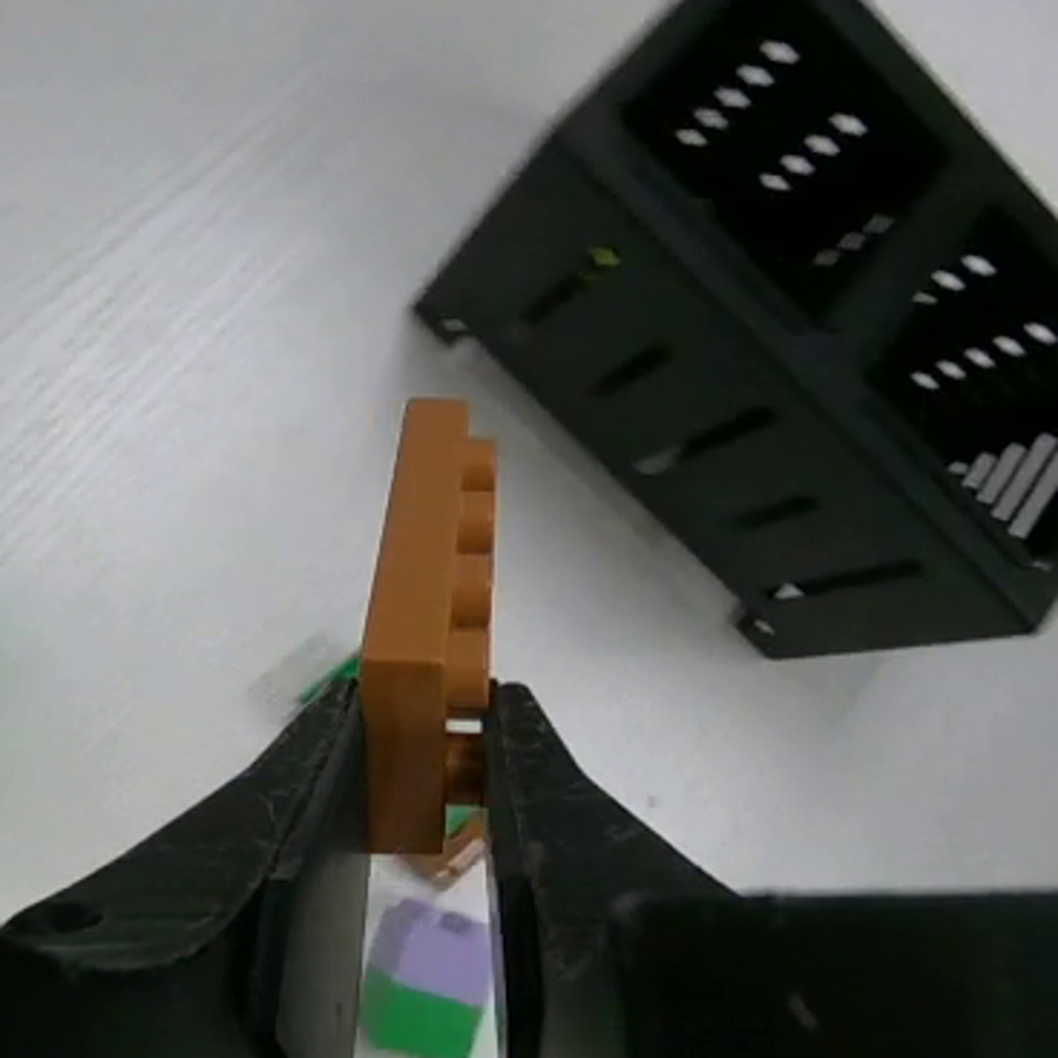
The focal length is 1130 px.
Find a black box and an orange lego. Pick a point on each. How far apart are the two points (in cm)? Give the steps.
Black box: at (769, 306), depth ≈ 28.6 cm
Orange lego: at (424, 665), depth ≈ 12.4 cm
Offset across the image ≈ 11.4 cm
Depth offset = 28.6 − 12.4 = 16.2 cm
Distance = √(offset across the image² + depth offset²) = √(11.4² + 16.2²) = 19.8 cm
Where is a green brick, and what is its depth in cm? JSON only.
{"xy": [418, 1024], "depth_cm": 4.6}
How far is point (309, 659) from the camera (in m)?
0.369
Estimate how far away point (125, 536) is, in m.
0.356
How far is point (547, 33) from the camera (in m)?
0.426
